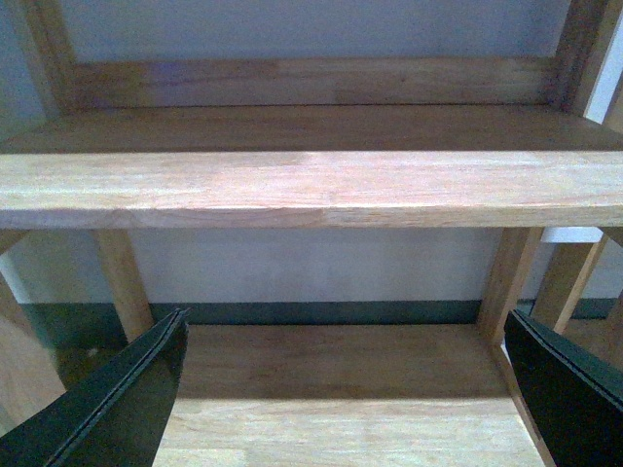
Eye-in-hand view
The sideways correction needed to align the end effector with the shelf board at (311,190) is 0.3 inches left.
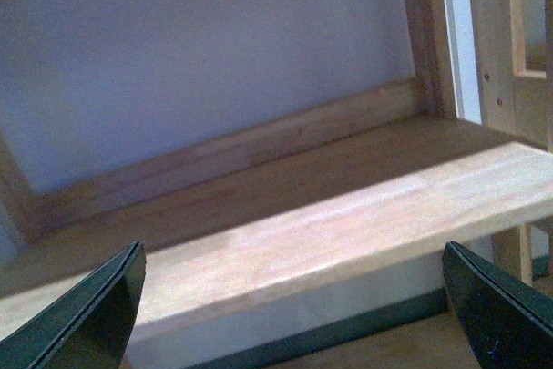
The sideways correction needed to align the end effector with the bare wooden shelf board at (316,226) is 1.8 inches right.
